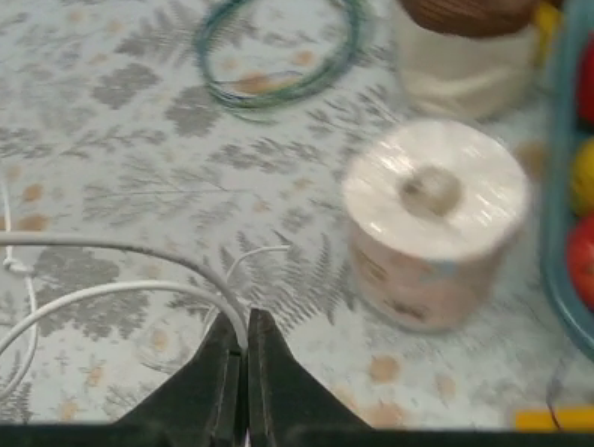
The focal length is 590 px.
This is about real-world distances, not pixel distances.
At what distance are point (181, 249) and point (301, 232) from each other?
10.7 centimetres

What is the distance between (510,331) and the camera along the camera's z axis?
0.44 metres

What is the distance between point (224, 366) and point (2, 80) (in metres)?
0.66

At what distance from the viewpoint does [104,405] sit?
1.525 ft

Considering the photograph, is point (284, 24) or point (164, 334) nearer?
point (164, 334)

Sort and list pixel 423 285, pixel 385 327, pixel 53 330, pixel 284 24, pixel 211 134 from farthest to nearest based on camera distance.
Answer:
pixel 284 24 → pixel 211 134 → pixel 53 330 → pixel 385 327 → pixel 423 285

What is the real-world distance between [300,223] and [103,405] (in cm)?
22.2

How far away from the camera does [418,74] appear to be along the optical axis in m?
0.48

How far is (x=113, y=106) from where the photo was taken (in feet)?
1.96

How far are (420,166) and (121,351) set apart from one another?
284 mm

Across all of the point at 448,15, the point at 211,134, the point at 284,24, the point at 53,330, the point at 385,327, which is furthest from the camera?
the point at 284,24

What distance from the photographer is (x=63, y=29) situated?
2.164 ft

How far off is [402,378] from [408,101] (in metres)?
0.24

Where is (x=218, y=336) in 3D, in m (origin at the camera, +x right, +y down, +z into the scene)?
(-0.016, 0.024, 0.122)

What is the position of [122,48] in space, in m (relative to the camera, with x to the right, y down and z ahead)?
(-0.188, -0.188, 0.630)

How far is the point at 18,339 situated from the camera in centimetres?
50.4

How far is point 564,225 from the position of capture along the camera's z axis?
1.254ft

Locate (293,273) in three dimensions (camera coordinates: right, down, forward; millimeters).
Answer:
(-3, 41, 487)

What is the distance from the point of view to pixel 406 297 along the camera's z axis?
1.314 feet

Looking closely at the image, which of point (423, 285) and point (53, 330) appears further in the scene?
point (53, 330)

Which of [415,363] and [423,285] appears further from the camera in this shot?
[415,363]

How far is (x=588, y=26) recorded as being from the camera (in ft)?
1.53

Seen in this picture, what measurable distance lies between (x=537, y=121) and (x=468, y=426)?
257 mm
